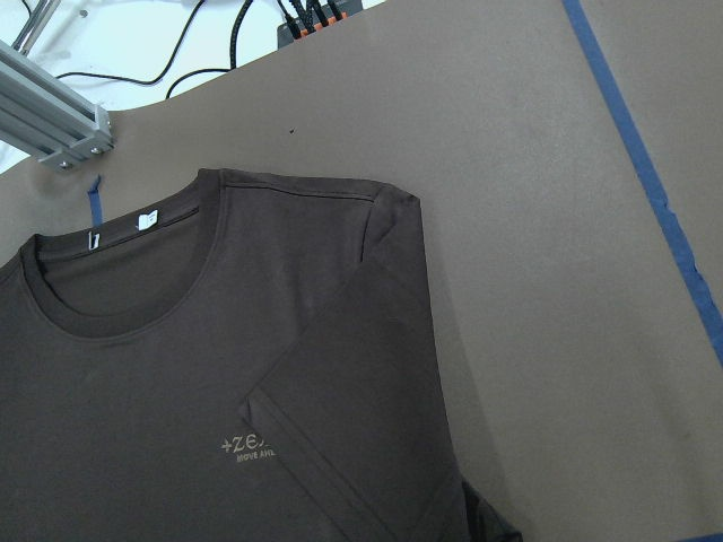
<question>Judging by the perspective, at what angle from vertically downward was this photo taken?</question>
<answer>Around 23 deg.</answer>
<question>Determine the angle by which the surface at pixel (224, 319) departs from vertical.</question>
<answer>Around 90 deg.</answer>
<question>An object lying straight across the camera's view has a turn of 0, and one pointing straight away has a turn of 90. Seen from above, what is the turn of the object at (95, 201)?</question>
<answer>Around 83 deg.</answer>
